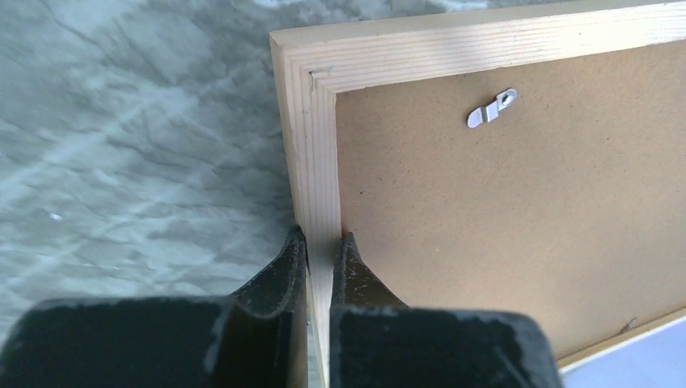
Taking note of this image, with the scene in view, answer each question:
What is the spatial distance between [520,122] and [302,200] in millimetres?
100

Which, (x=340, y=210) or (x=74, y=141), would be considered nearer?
(x=74, y=141)

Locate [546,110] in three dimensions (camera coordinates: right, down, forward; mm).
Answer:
(89, -37, 151)

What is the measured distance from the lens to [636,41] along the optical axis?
0.434 ft

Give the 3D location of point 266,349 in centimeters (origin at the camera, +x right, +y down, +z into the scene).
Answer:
(-1.0, 2.1, 4.8)

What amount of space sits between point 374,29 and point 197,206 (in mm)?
88

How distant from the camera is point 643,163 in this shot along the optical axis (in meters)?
0.20

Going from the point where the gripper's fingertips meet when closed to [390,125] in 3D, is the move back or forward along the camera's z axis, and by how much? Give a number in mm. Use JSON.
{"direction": "back", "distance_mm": 19}

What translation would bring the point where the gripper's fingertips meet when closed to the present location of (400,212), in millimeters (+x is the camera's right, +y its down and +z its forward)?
(32, -10, 9)

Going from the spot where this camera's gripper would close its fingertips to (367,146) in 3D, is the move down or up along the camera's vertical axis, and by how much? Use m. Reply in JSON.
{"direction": "up", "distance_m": 0.036}

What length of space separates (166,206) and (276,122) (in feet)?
0.17

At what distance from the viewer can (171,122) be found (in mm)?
111

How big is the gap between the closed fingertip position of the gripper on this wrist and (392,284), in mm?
55

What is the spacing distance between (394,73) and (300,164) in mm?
42

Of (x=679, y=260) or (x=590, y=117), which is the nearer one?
(x=590, y=117)

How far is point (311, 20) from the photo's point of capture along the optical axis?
0.11m

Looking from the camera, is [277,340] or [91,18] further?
[91,18]

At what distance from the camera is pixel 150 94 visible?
0.10 metres

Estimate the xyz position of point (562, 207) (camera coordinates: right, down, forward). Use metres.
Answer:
(0.125, 0.006, 0.196)

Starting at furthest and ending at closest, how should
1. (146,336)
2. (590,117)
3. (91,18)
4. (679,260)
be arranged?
(679,260)
(590,117)
(91,18)
(146,336)

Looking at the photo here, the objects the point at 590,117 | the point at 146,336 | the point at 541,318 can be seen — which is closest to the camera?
the point at 146,336

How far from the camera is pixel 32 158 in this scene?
103 mm

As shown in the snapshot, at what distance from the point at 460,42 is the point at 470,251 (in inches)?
4.62

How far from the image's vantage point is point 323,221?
13.7 cm

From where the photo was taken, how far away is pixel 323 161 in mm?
120

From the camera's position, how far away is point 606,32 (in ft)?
0.41
